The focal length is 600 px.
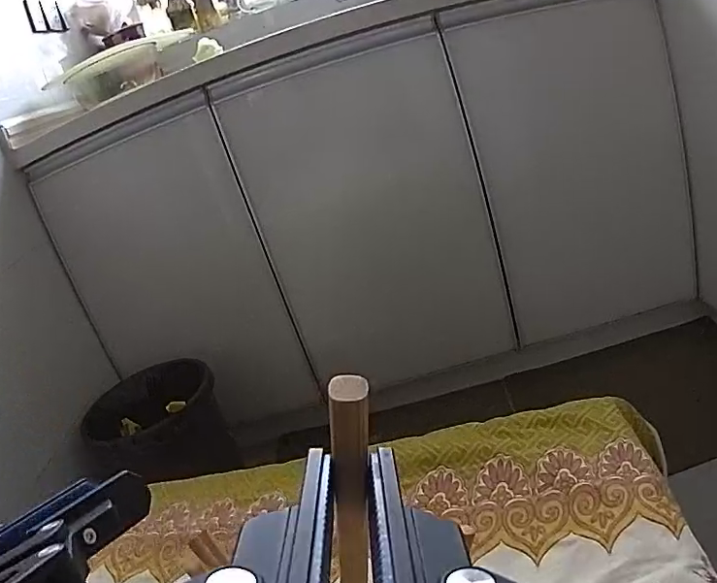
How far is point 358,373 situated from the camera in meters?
1.174

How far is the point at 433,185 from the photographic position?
3.355ft

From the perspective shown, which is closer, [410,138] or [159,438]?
[159,438]

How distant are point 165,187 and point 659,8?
0.943 meters

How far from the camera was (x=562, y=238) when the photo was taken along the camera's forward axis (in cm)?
106.2

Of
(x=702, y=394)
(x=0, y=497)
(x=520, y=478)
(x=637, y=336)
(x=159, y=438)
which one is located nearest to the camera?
(x=520, y=478)

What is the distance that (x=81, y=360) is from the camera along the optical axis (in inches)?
41.73

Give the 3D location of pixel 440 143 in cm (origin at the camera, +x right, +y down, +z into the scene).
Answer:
(14.0, -25.3, 99.3)

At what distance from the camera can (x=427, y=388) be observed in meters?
1.204

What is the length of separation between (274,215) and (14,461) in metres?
0.605

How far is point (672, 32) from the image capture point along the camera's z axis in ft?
2.846

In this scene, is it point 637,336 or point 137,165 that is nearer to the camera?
point 137,165

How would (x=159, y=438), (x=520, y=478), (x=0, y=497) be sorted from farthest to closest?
(x=159, y=438), (x=0, y=497), (x=520, y=478)

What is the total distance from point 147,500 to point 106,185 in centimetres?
94.5

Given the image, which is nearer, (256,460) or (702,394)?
(702,394)

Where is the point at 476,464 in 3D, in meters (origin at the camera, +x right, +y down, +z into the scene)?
(0.118, 0.170, 0.569)

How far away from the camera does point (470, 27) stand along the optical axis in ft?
3.005

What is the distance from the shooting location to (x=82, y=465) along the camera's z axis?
961 mm

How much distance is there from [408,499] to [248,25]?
1.285 metres

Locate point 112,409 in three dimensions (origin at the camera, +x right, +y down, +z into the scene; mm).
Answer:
(-465, 220, 1048)

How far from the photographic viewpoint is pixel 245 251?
107.1 centimetres

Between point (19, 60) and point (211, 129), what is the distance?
521 mm

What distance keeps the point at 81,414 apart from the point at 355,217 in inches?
24.32
